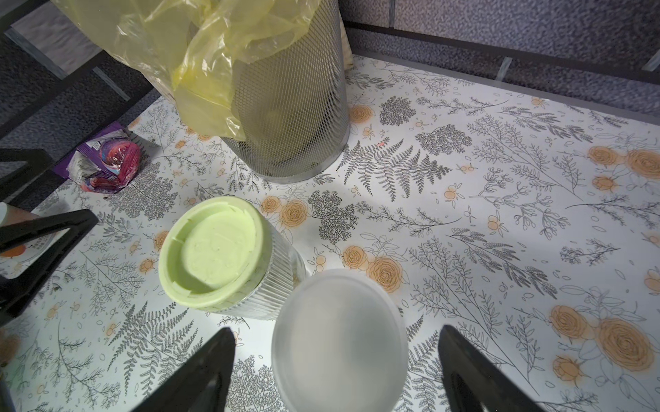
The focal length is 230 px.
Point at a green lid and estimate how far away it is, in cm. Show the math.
Position in the image: (216, 249)
Endpoints: (166, 236), (266, 269)
Apparent size = sqrt((266 - 166)**2 + (269 - 236)**2) = 105 px
True size ~ 8.0 cm
Distance = focal length * true size / apparent size = 230 * 8.0 / 105 = 17.5 cm
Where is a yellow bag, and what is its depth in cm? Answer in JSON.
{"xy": [184, 40], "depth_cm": 14.9}
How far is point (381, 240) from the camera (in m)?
0.29
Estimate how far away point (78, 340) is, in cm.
30.9
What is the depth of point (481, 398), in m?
0.07
